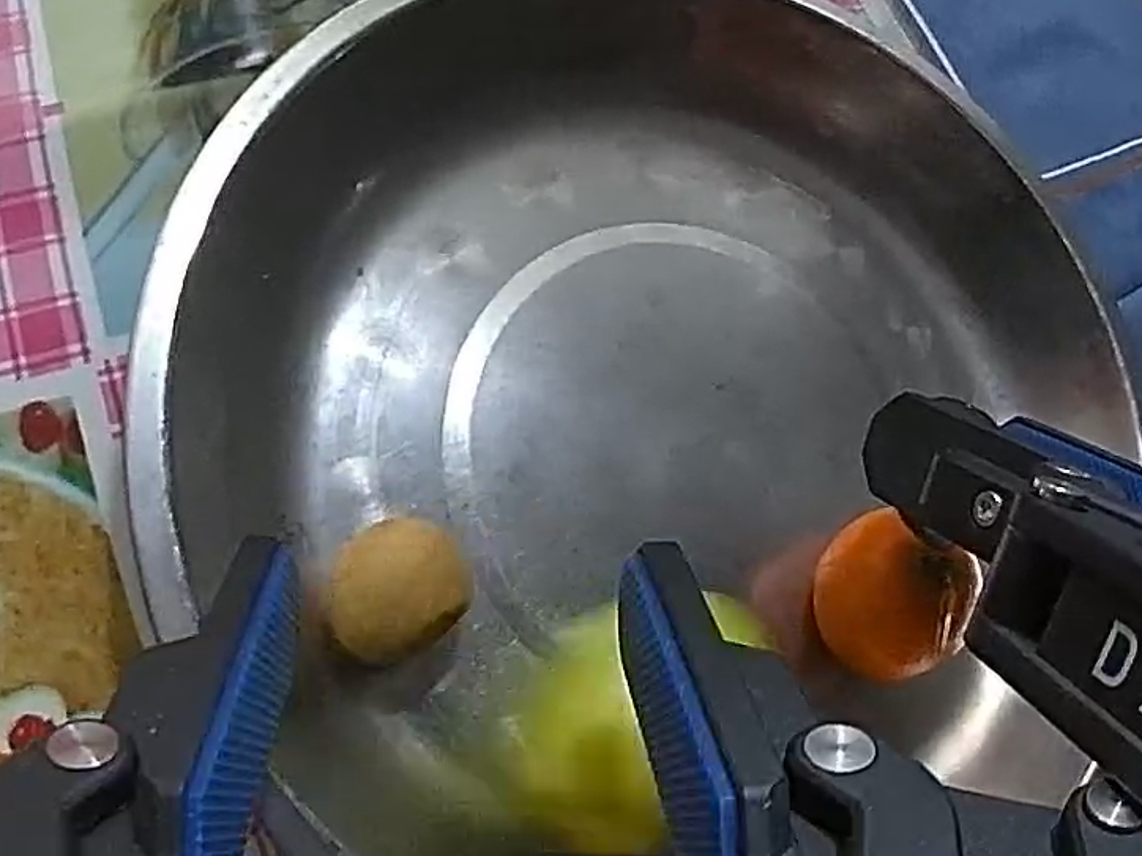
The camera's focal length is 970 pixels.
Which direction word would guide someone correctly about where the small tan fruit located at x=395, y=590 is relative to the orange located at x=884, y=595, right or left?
left
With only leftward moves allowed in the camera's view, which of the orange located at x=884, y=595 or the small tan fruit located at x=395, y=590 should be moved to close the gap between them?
the orange
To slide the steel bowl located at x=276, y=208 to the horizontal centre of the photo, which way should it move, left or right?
right
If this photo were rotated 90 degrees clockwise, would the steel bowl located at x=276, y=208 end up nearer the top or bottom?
top
